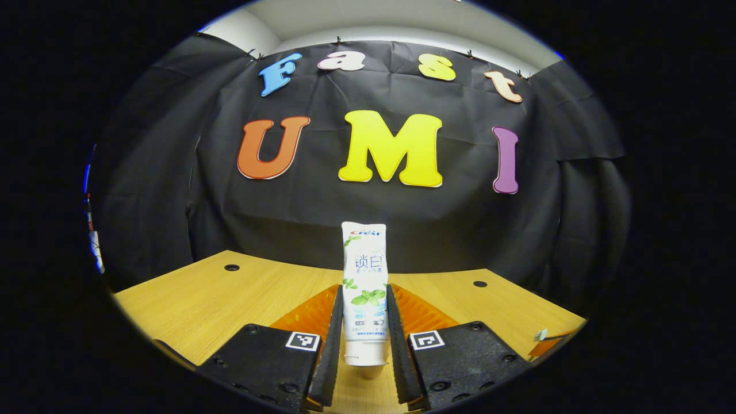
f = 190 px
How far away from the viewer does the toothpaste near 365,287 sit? 12.8 cm
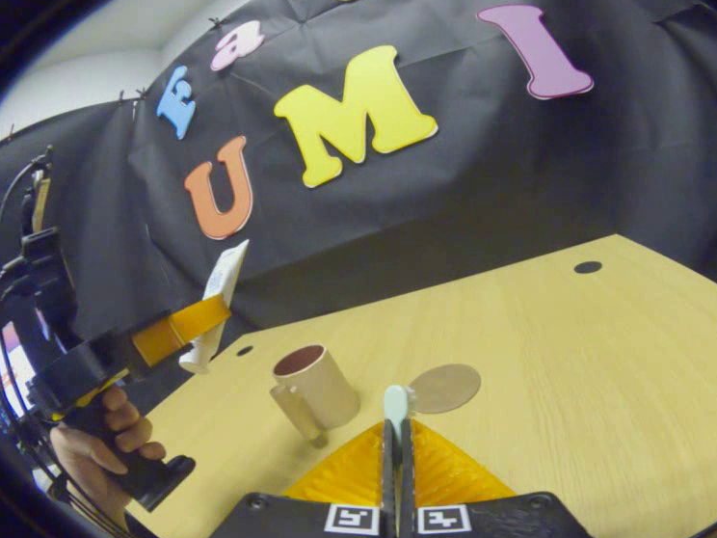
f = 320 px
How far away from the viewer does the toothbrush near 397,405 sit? 13.8 cm
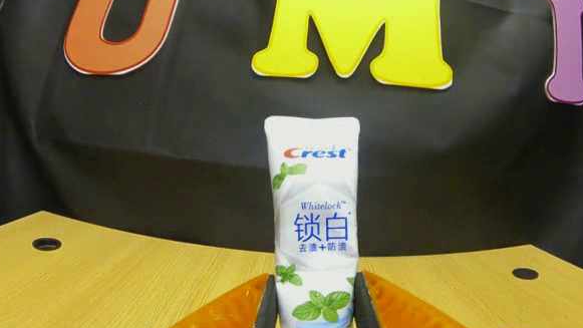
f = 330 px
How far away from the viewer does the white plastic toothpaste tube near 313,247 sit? 12.6 cm
